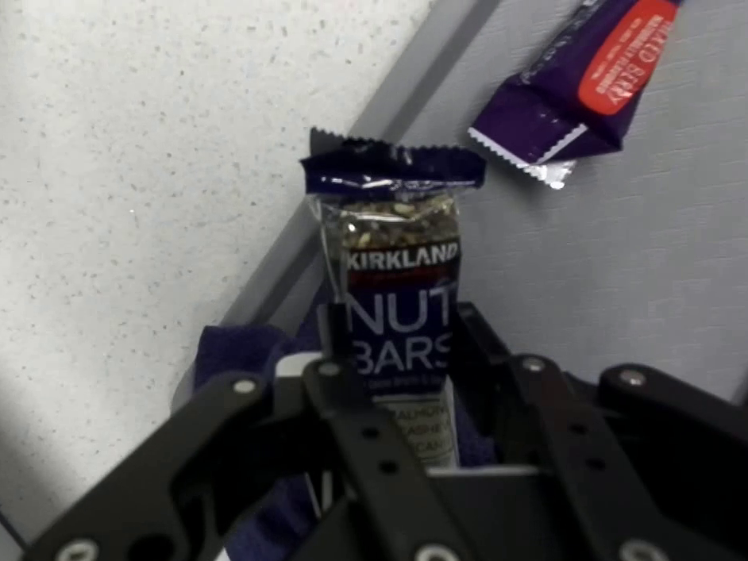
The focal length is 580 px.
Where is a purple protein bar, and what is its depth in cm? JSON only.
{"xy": [553, 120], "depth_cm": 20.7}
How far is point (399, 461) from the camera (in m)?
0.089
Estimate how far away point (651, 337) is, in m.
0.261
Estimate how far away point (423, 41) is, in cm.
21.3
